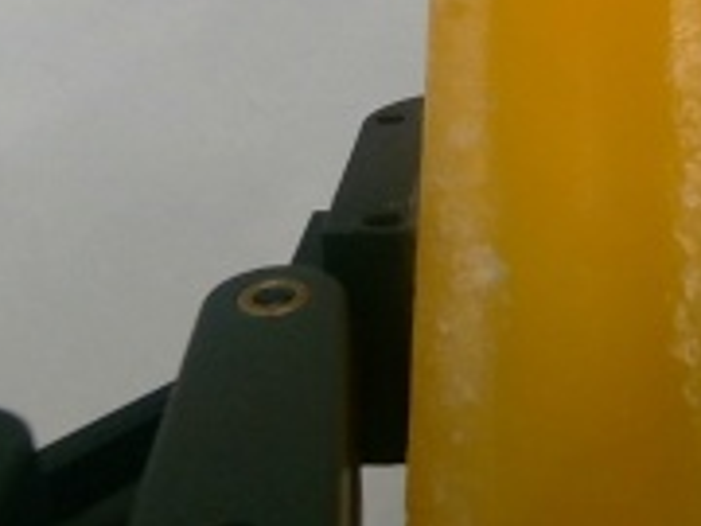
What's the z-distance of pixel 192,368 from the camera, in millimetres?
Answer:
~72 mm.
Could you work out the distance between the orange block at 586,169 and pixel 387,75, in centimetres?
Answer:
~16.1 cm.
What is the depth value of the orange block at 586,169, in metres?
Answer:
~0.076 m.
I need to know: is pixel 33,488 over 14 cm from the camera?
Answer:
No.
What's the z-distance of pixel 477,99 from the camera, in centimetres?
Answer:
~8.0 cm.
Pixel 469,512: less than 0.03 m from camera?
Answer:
No.
